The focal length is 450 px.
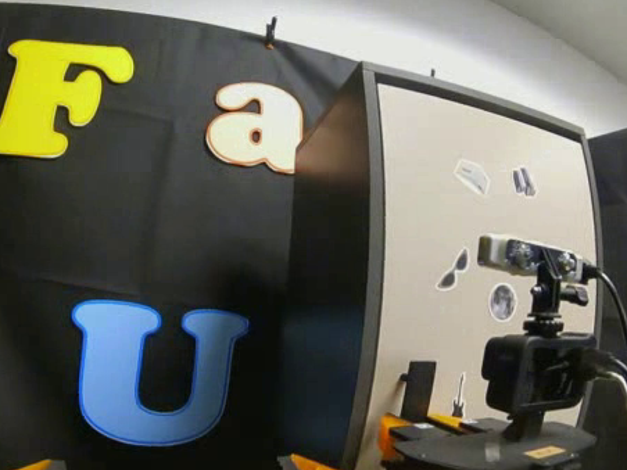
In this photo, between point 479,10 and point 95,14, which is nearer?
point 95,14

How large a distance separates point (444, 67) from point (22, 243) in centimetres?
122.3

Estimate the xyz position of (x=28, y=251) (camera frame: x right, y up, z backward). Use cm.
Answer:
(-46.5, -2.8, -62.0)

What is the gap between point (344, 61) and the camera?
3.257 ft

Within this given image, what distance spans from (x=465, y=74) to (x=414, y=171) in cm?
99.5

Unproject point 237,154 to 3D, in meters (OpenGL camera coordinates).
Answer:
(-0.139, 0.175, -0.827)

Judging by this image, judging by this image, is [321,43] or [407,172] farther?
[321,43]

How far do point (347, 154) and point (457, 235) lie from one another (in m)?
0.165

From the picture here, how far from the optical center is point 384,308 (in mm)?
423

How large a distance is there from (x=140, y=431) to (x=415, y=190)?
62.7cm

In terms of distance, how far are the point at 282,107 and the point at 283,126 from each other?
0.052m

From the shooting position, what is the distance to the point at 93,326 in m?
0.660

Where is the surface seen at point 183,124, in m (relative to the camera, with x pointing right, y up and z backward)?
(-0.238, 0.245, -0.800)

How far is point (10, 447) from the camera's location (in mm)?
545

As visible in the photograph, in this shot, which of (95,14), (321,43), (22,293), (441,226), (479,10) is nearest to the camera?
(441,226)

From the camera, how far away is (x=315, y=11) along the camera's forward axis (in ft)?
3.511

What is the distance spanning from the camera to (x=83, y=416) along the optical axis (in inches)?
24.59

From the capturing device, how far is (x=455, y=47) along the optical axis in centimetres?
127.3

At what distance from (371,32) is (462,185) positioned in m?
0.877

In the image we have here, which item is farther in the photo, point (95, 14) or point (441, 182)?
point (95, 14)

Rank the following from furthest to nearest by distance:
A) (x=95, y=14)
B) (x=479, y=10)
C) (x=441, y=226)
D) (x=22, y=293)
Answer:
(x=479, y=10)
(x=95, y=14)
(x=22, y=293)
(x=441, y=226)

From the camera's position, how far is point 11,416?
556 millimetres

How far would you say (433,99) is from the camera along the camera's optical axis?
49.4 centimetres
